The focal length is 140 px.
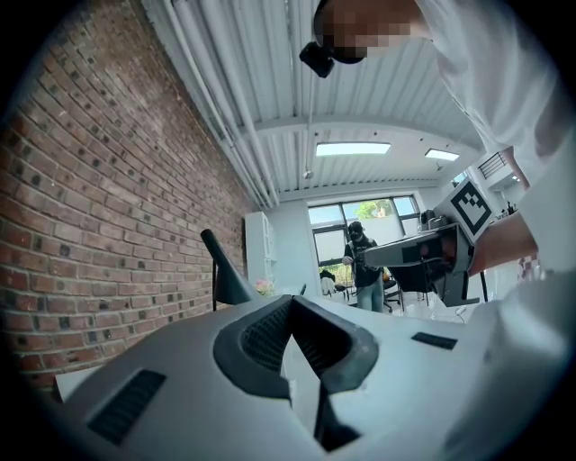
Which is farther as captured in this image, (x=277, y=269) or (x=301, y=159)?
(x=277, y=269)

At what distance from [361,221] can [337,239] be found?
0.893 meters

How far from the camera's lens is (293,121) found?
4.925 ft

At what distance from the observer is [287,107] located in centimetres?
140.7

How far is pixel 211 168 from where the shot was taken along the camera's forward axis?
1.200 m

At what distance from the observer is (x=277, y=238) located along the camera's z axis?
313.1 cm

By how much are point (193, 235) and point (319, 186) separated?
10.216 ft

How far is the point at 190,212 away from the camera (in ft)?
2.852

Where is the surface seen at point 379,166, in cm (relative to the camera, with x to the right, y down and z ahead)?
(211.5, -146.2, 270.9)

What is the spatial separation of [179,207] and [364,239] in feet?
6.158

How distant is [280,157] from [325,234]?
2136 millimetres

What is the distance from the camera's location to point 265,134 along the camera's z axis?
5.114 feet

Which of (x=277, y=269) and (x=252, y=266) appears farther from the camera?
(x=277, y=269)

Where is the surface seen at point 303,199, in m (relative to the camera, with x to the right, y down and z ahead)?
(0.353, -0.723, 3.389)

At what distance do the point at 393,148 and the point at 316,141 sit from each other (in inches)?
67.11

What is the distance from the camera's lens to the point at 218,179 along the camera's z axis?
1.345 m

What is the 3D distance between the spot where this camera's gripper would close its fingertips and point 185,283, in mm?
962

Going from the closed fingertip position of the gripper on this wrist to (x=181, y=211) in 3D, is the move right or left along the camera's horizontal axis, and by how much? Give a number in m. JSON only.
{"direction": "left", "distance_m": 0.744}

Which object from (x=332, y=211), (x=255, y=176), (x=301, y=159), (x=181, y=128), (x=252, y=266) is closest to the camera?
(x=181, y=128)

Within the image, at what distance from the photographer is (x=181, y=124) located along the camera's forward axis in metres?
0.722

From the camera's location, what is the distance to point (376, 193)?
3347 mm

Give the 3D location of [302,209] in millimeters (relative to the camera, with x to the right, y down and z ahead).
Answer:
(322, -459, 3327)

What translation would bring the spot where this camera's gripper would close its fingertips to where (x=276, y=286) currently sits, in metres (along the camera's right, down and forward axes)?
(-0.292, 1.226, 2.681)

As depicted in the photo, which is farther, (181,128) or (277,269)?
(277,269)

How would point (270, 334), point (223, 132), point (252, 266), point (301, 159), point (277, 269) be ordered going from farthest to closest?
point (277, 269)
point (301, 159)
point (252, 266)
point (223, 132)
point (270, 334)

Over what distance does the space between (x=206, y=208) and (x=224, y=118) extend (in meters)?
1.028

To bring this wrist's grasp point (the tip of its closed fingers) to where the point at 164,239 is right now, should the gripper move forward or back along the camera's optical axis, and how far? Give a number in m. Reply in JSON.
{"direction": "forward", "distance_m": 0.500}
